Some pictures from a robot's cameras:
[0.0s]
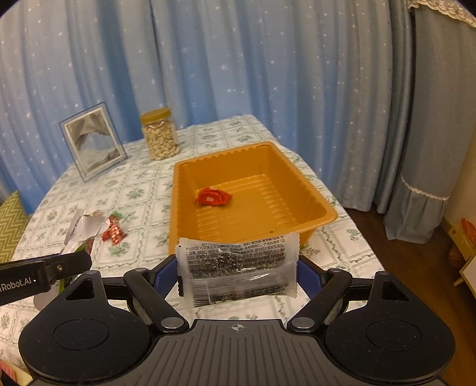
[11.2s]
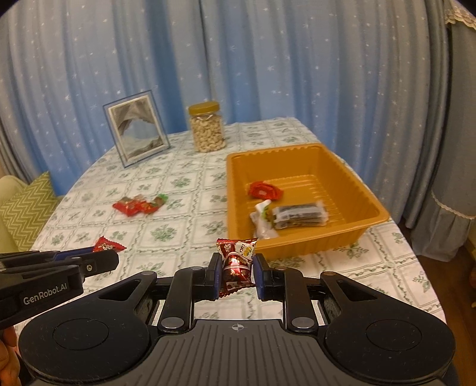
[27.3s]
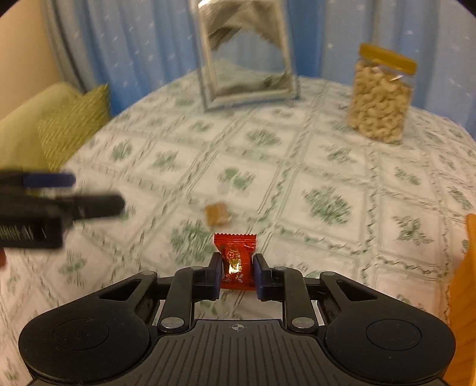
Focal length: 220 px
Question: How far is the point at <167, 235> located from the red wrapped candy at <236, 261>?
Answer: Around 9.0 centimetres

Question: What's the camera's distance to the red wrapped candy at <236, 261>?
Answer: Around 13.6 centimetres

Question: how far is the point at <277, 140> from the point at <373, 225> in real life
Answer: Around 16.3 centimetres

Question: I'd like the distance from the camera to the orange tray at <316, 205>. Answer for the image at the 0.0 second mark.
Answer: Around 29.4 centimetres

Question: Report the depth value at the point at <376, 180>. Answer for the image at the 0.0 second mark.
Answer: Around 119.2 centimetres

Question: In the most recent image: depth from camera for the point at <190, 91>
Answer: Around 44.5 centimetres

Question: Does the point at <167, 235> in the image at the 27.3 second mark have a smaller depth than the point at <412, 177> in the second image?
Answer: Yes

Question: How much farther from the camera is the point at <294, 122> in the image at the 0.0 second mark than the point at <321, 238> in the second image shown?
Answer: 73.6 centimetres

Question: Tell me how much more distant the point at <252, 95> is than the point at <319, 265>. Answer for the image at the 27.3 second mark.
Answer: Around 17.3 centimetres

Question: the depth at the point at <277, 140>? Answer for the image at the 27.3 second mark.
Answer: Around 28.3 centimetres

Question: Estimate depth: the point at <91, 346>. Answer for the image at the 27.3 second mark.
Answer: Around 4.0 centimetres

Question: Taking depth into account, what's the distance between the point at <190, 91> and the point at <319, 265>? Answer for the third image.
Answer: Around 44.7 centimetres

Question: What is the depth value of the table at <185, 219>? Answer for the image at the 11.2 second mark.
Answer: Around 40.7 centimetres

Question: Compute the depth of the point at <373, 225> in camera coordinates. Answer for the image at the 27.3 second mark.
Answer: Around 18.4 centimetres

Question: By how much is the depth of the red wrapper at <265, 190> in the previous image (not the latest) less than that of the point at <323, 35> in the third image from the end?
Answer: 28.4 centimetres

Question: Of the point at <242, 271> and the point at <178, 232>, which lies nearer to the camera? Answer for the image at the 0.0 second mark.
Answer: The point at <242, 271>

